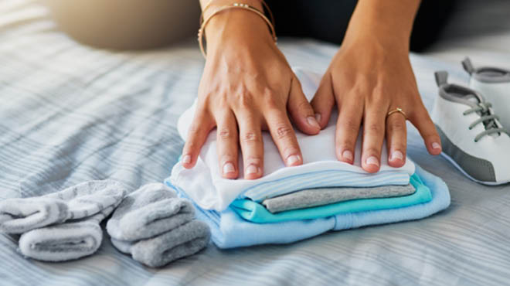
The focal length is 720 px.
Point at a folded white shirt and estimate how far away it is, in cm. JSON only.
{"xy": [277, 168], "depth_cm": 65.9}
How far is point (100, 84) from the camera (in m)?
0.958
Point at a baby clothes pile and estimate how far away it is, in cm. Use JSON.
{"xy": [303, 190], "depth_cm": 64.2}
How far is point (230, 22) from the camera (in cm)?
80.8
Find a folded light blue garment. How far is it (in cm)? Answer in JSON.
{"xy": [310, 228], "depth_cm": 63.5}
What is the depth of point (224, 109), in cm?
71.4
